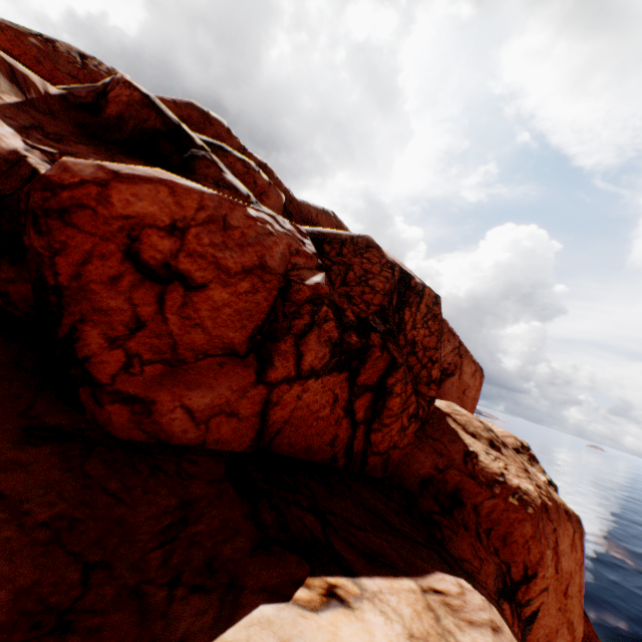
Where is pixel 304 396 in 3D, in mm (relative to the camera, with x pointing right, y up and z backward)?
(-439, -2011, -8523)

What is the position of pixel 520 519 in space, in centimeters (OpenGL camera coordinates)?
(726, -723, -1171)

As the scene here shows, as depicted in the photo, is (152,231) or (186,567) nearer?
(186,567)

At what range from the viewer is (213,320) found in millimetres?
7684

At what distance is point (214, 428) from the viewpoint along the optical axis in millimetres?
7195

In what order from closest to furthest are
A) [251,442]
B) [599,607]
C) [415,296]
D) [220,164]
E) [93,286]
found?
[93,286], [251,442], [415,296], [220,164], [599,607]

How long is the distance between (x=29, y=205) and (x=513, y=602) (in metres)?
18.2

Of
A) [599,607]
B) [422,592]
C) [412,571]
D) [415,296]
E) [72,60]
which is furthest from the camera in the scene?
[599,607]

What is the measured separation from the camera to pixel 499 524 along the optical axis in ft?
38.7

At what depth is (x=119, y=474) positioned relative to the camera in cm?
541

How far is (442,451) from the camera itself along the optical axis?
12.9m

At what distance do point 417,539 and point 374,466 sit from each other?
3.06 m

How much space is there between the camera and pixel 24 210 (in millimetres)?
6590

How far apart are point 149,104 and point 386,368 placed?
1595cm

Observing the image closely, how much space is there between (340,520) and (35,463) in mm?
5126

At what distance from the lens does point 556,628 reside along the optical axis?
1580cm

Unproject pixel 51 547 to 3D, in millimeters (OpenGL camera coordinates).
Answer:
(-3320, -2788, -3957)

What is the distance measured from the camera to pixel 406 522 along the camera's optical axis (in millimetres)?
8977

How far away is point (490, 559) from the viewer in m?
11.1

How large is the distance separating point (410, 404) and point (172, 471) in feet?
26.4

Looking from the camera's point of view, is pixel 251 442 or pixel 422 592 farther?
pixel 251 442

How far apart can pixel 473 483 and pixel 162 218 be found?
1356 cm

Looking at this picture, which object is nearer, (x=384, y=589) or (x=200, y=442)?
(x=384, y=589)
